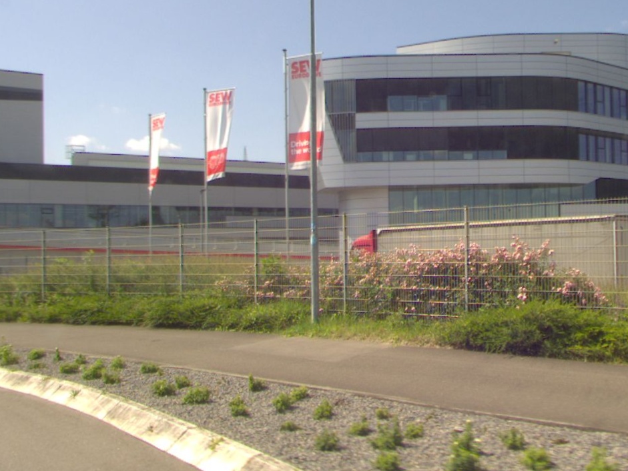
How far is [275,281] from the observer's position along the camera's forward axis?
12.8 metres

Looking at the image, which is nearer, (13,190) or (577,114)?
(577,114)

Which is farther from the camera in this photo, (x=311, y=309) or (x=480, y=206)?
(x=311, y=309)

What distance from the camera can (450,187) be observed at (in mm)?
56820

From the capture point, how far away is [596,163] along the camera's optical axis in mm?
54956

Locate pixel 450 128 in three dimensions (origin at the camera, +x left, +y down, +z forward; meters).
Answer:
(-11.58, -8.67, 54.28)

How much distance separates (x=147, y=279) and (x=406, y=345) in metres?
7.64

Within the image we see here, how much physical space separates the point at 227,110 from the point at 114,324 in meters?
17.9

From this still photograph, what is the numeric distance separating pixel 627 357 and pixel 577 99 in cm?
5212

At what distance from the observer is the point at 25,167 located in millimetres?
78837

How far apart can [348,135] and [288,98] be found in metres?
30.8

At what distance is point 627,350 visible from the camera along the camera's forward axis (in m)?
7.63

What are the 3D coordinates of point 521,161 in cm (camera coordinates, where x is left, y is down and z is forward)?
(-1742, -602, 5343)

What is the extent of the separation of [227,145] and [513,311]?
2270cm

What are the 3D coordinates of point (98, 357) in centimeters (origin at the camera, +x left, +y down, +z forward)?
(272, 150, 868)

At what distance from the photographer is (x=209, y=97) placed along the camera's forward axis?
3088 centimetres

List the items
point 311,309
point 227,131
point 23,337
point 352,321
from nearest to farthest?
1. point 352,321
2. point 311,309
3. point 23,337
4. point 227,131

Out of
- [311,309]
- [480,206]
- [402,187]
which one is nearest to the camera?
[480,206]

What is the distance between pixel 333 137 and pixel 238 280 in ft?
142

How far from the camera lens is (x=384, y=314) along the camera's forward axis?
1091 cm

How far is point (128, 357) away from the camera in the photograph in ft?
31.7

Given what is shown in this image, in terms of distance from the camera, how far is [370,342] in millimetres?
9771

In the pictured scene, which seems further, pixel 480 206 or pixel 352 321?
pixel 352 321
